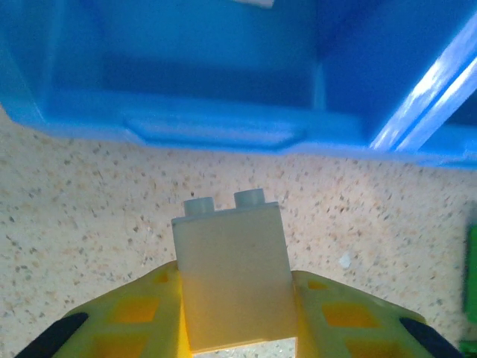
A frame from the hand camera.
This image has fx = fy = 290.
the blue containers or the cream lego nearer camera: the cream lego
Distance (the blue containers at column 217, row 127, the cream lego at column 232, row 269): 5.8 cm
the cream lego aperture needed: 3.1 cm
